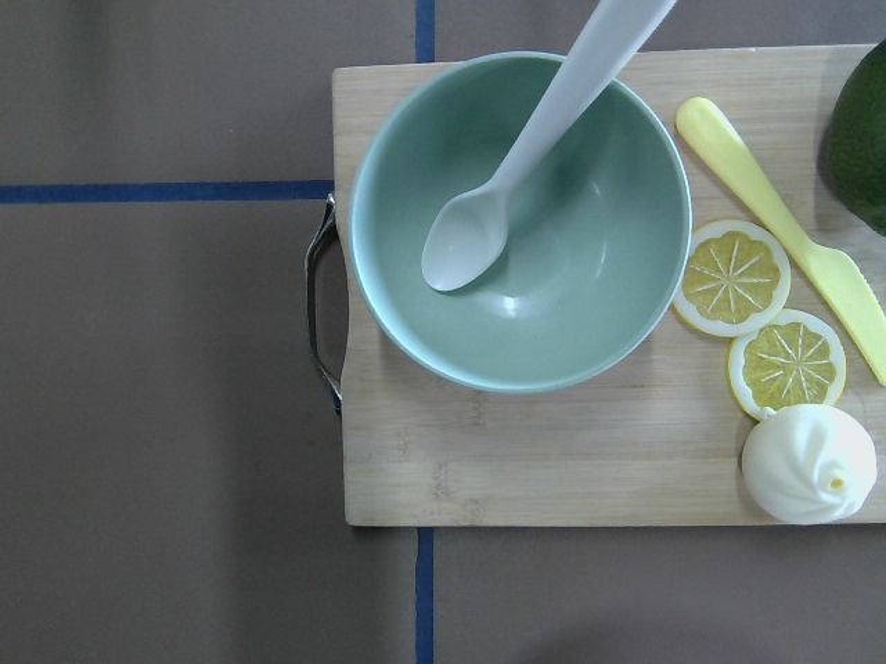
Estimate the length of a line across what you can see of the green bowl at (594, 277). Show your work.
Real size ~ 13.5 cm
Edges: (520, 53), (520, 392)
Size in pixels = 392 - 53 = 339 px
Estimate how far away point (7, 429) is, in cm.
36.4
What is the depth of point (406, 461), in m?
0.335
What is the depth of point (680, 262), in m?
0.249
